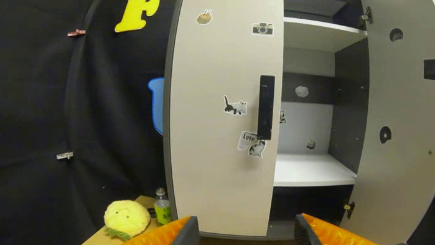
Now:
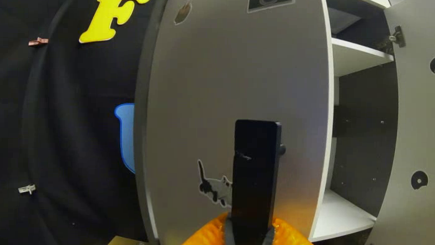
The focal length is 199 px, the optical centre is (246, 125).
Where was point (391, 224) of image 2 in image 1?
[369, 180]
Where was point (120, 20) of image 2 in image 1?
[149, 13]
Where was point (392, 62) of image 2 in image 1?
[367, 36]
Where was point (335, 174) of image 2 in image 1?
[331, 139]
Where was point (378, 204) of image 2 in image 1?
[358, 161]
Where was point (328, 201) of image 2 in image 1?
[321, 160]
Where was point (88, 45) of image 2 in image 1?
[123, 33]
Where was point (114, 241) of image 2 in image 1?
[139, 199]
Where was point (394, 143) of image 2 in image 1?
[368, 105]
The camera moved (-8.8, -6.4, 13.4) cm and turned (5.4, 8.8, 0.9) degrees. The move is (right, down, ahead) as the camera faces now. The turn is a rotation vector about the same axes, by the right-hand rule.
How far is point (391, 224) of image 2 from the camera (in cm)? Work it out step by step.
Match in image 1: (369, 180)
Lens distortion: too large to triangulate
Estimated depth ≈ 29.9 cm
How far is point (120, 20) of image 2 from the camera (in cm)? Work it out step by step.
Match in image 1: (149, 13)
Lens distortion: too large to triangulate
Estimated depth ≈ 57.0 cm
